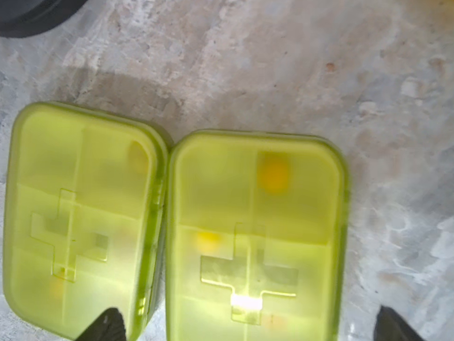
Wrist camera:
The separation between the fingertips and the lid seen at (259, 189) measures 4 centimeters.
